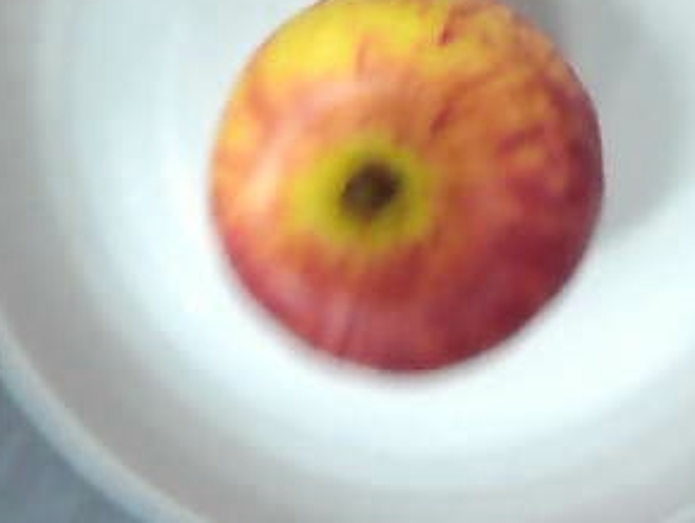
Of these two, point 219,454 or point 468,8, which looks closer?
point 468,8

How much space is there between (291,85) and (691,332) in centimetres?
10.8

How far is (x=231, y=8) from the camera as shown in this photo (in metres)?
0.237

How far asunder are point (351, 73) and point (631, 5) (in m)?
0.082

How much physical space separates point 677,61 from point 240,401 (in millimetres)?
122

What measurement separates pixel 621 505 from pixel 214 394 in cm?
9.2

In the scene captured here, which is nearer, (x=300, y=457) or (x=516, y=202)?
(x=516, y=202)

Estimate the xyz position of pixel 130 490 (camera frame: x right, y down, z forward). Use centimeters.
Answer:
(-4.7, 4.9, 24.2)

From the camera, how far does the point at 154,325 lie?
0.815ft

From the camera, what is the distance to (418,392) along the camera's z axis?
24.5cm

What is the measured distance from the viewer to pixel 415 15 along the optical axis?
0.169m

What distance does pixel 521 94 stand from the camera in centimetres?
16.8

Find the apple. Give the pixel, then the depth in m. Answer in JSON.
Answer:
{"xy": [408, 171], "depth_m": 0.172}

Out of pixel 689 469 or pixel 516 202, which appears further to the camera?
pixel 689 469

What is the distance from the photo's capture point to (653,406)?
0.233m

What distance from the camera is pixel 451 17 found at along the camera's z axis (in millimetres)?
169

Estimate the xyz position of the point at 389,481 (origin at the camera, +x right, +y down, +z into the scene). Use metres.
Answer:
(0.010, 0.049, 0.247)

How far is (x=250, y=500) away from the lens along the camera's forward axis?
0.808ft
